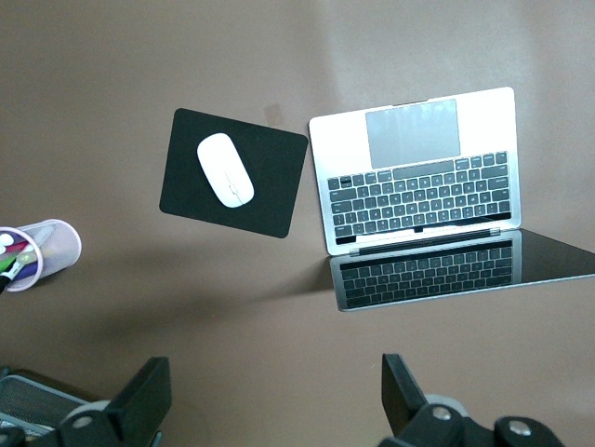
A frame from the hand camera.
| longest extent of the white mouse at (x=219, y=158) | 4.4 in |
| distance from camera to the laptop at (x=418, y=177) | 21.4 in |
| object width the white mouse at (x=219, y=158) | 2.2 in |
| the white mouse at (x=219, y=158) depth | 20.8 in |
